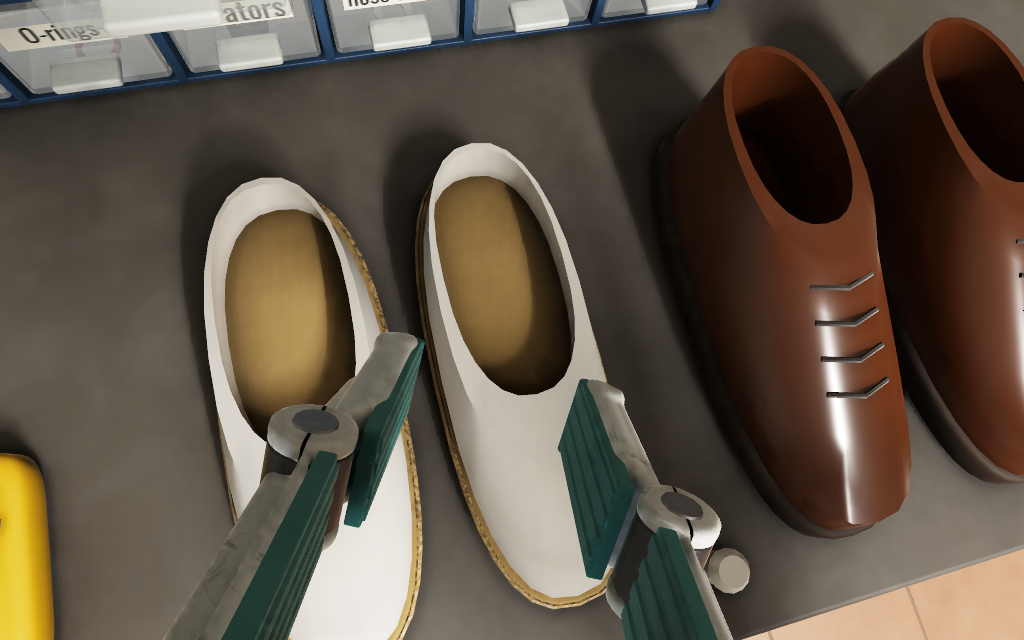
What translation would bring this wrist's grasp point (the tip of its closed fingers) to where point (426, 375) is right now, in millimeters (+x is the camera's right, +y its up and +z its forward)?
(-43, -4, 186)

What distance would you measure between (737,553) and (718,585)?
1.9cm

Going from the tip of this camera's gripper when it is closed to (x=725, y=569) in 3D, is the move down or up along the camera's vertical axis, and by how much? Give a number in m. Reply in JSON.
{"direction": "down", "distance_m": 0.100}

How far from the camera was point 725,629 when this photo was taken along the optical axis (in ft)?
0.323

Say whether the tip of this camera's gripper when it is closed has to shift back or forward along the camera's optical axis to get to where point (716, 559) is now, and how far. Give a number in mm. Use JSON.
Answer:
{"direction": "forward", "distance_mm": 157}

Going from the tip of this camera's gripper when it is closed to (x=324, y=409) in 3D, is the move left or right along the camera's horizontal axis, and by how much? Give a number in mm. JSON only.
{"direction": "left", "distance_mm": 33}

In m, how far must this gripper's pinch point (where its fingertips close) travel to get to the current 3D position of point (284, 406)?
0.195

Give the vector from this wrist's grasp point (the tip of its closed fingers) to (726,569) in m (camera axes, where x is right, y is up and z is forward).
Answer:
(0.116, -0.100, 0.154)

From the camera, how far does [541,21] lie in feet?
1.300

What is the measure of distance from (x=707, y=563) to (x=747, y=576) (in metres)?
0.023

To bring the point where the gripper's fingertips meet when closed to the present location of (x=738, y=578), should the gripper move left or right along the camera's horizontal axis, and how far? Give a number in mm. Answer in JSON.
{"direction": "right", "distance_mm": 122}

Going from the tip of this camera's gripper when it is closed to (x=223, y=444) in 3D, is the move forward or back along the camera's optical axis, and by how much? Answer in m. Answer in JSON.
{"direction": "forward", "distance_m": 0.125}

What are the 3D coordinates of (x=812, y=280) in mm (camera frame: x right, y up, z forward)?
(145, 19, 304)

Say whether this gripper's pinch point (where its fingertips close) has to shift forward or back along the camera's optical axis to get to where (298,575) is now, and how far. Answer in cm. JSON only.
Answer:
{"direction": "back", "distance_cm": 7.4}

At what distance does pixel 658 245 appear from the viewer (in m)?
0.394

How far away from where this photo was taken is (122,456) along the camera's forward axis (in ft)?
1.075

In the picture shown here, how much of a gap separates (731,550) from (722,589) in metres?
0.020

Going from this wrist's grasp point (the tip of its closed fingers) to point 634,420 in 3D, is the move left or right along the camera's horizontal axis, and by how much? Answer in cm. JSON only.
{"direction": "right", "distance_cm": 7.6}

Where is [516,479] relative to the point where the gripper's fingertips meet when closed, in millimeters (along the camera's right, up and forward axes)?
(8, -49, 132)

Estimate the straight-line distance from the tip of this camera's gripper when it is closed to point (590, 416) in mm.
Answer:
27
